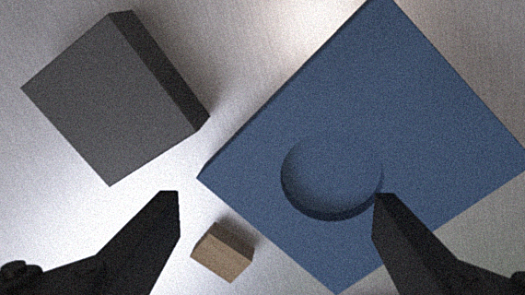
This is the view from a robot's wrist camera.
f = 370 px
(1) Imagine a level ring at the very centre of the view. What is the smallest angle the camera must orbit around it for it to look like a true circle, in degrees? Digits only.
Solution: 25
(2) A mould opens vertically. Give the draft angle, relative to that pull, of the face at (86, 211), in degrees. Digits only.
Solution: 90
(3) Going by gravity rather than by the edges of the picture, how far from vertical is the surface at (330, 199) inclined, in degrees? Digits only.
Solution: 90
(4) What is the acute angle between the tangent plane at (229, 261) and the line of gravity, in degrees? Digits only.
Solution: 90
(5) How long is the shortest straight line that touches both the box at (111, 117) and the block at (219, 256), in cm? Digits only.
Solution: 5.4
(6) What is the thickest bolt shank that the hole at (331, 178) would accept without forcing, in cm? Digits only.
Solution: 5.1
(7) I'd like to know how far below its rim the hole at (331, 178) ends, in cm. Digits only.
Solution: 0.8
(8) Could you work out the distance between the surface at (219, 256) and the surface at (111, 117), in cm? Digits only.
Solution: 9.9
